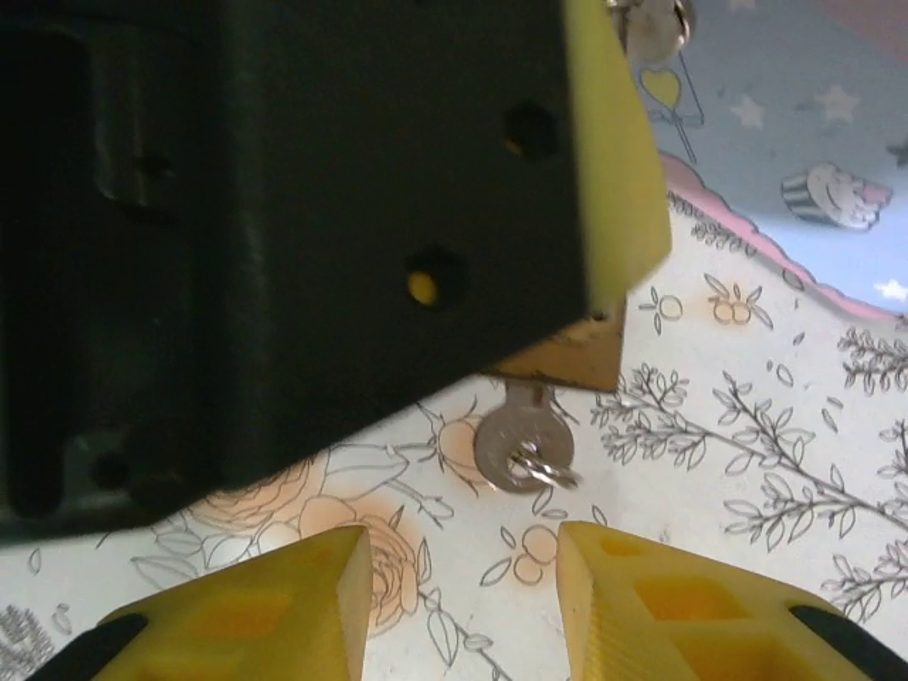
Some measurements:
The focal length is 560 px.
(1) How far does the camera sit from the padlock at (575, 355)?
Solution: 8.1 centimeters
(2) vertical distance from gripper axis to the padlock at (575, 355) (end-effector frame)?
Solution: 3.6 centimeters up
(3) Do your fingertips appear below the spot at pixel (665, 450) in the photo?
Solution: yes
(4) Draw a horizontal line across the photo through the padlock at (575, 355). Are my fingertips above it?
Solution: no
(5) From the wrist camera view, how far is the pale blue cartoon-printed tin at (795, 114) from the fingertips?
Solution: 13.5 centimeters
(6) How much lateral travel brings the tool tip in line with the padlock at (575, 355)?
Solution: 1.6 centimeters to the right
